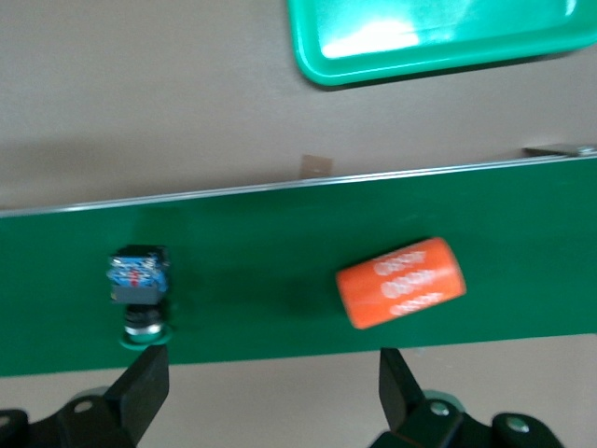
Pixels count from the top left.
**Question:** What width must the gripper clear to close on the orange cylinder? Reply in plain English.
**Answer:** The estimated width of the orange cylinder is 4.6 cm.

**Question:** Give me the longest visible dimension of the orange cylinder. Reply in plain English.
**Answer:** The estimate for the length of the orange cylinder is 8.5 cm.

